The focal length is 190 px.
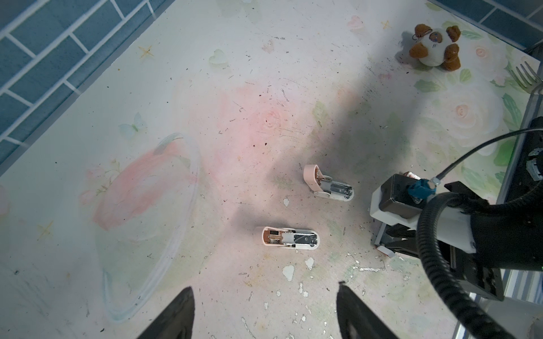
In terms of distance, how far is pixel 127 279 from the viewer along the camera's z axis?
279 millimetres

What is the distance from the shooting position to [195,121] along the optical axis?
337mm

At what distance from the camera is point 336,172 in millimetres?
327

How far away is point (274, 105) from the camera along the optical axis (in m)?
0.350

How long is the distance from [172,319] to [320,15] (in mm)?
524

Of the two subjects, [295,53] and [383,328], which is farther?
[295,53]

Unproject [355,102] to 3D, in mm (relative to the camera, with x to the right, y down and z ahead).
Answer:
(171, -143, 358)

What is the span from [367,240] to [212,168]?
27.5 cm

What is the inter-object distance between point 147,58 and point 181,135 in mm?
168

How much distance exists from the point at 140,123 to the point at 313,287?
1.256 ft

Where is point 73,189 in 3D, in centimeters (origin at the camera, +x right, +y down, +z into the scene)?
(-30.5, 0.6, 30.4)

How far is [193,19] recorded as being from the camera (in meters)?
0.386

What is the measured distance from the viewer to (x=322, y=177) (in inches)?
11.65

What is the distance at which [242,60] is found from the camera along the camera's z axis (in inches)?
14.52

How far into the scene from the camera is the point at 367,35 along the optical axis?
394 mm

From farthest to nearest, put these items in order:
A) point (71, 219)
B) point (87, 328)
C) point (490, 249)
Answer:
point (71, 219), point (87, 328), point (490, 249)

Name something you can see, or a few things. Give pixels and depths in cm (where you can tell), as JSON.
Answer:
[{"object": "plush toy", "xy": [435, 48], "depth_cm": 35.4}, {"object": "fork", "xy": [529, 79]}]

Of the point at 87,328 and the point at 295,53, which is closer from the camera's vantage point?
the point at 87,328
